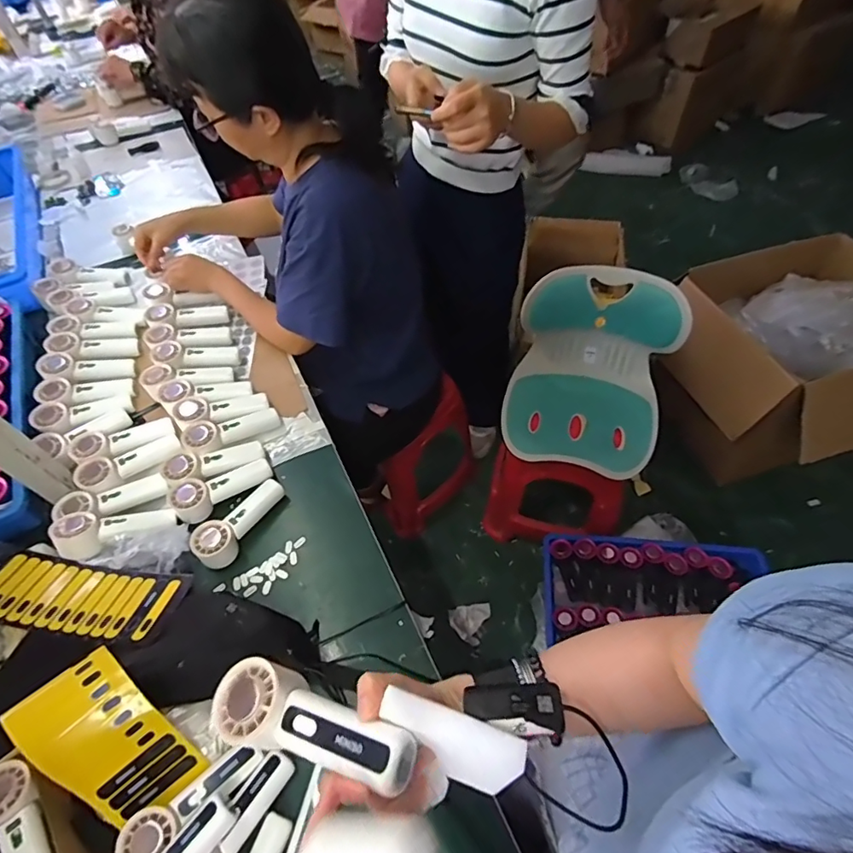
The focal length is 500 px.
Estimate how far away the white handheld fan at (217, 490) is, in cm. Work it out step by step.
Endpoints: (176, 516), (265, 459)
True size ≈ 16.8 cm
Size in the image = √((265 - 176)² + (516 - 459)²) = 106 px
Distance from the camera = focal length × true size / size in the image = 500 × 16.8 / 106 = 79.2 cm
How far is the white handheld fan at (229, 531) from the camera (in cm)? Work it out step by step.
Endpoints: (193, 554), (285, 493)
True size ≈ 17.0 cm
Size in the image = √((285 - 193)² + (554 - 493)²) = 110 px
Distance from the camera = focal length × true size / size in the image = 500 × 17.0 / 110 = 77.3 cm
